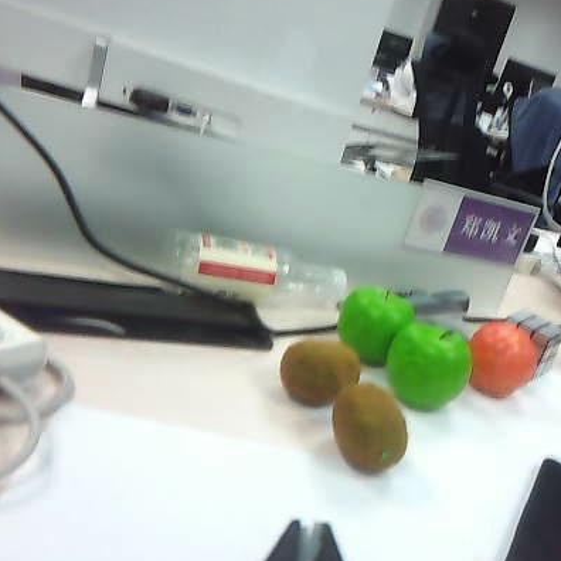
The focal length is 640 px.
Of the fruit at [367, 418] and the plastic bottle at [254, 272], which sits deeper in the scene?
The plastic bottle
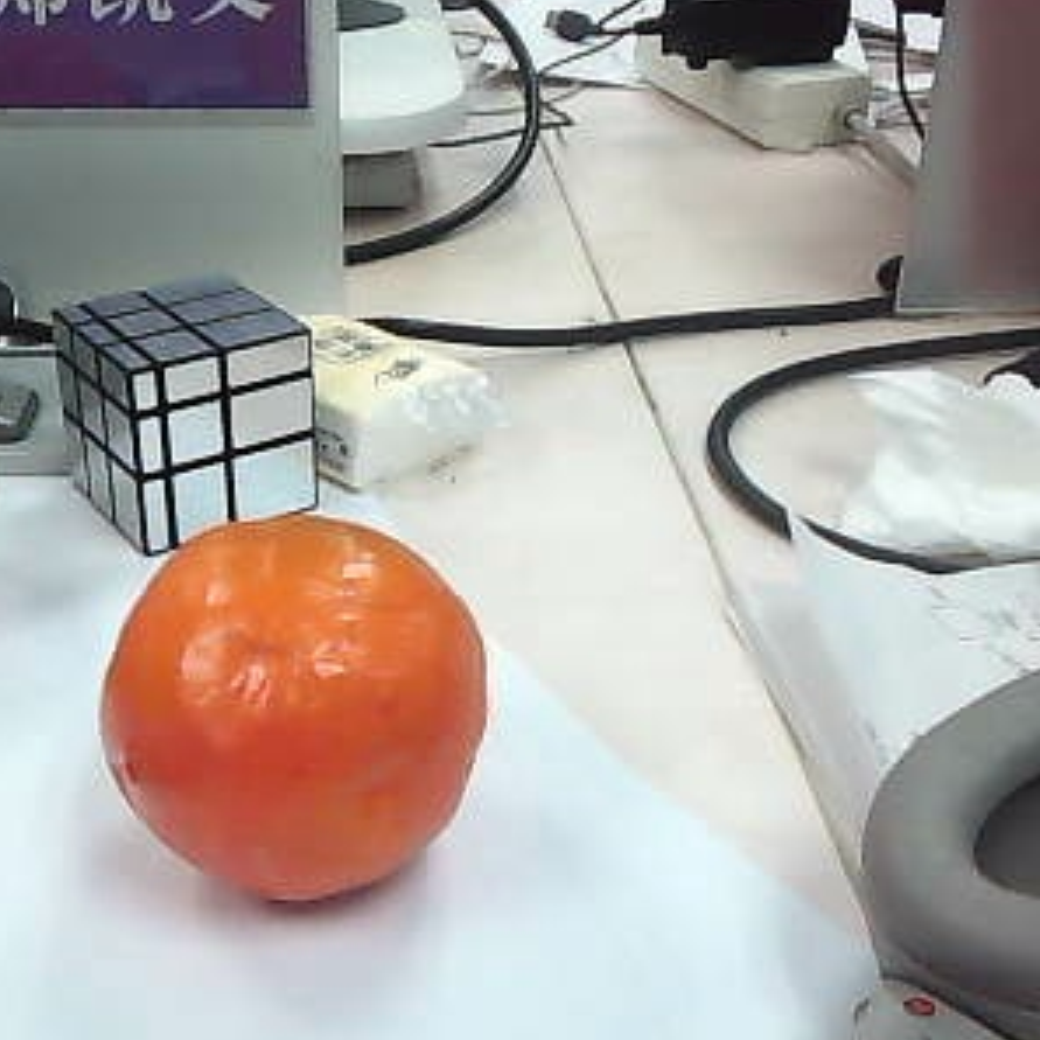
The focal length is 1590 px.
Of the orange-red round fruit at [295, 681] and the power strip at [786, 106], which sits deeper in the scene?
The power strip
